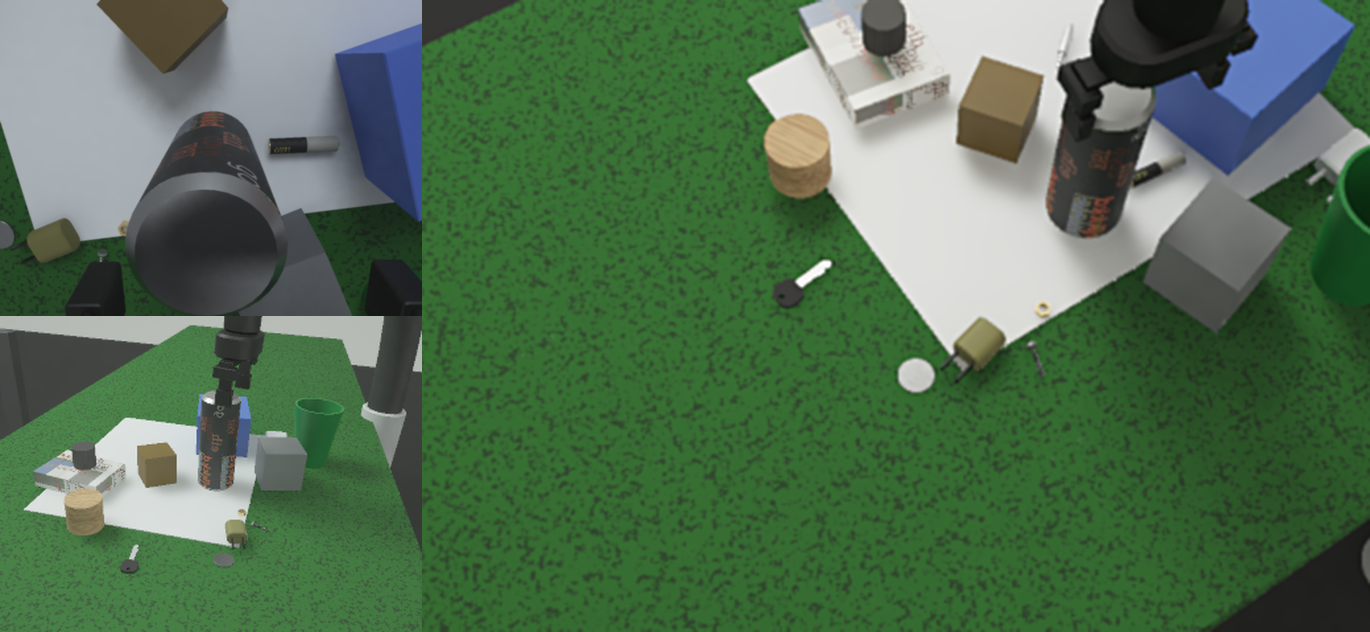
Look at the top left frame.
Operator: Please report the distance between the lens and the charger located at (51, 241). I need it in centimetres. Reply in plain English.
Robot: I'd say 24.3 cm.
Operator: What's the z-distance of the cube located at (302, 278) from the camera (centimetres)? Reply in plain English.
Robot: Depth: 19.9 cm.
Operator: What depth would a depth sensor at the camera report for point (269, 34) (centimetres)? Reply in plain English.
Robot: It's roughly 21.9 cm from the lens.
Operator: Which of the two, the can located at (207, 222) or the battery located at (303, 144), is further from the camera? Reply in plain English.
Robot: The battery sits farther back.
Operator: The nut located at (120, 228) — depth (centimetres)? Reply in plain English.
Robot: That's 25.3 cm.
